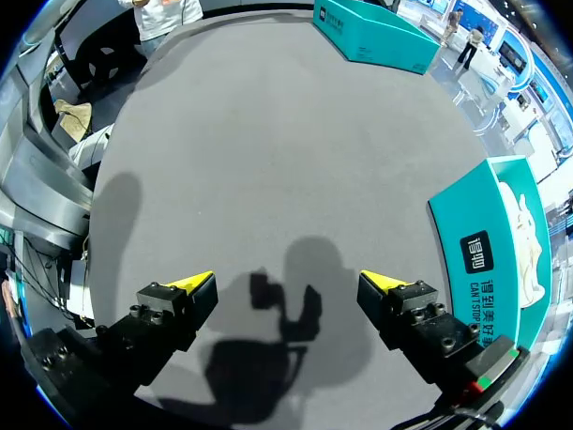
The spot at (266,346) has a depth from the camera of 0.206 m.
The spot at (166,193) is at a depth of 0.262 m.
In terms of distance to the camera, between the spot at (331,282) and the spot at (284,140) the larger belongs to the spot at (284,140).
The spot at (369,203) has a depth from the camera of 0.269 m.
